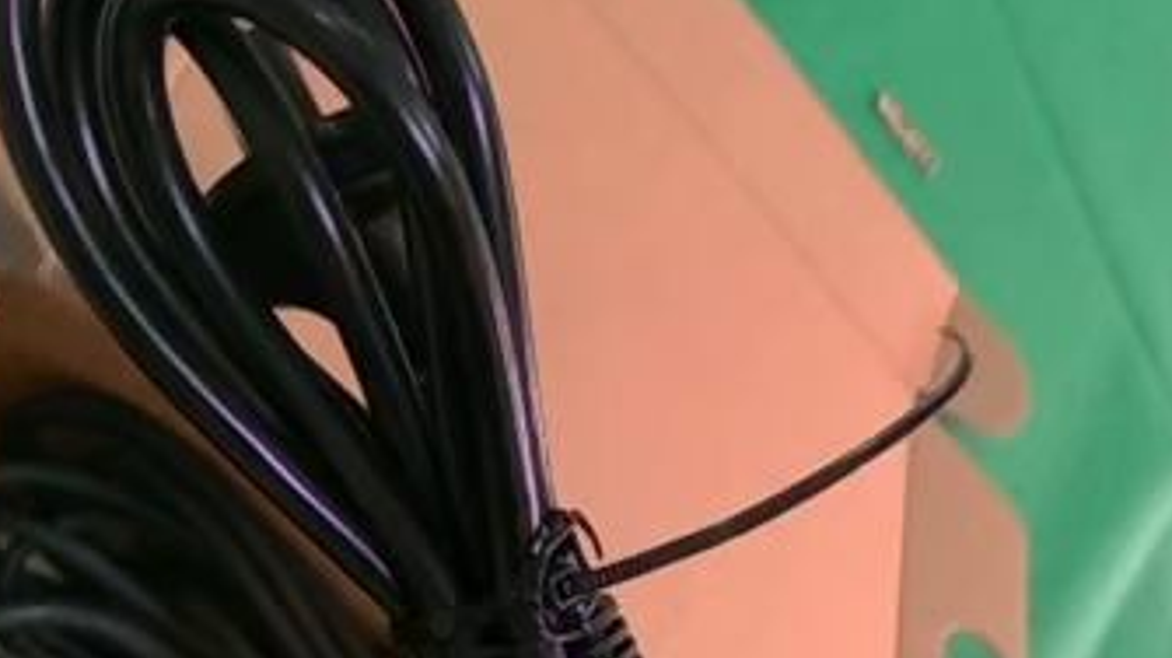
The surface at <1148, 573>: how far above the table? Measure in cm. ~0cm.
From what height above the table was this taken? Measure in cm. ~26cm.
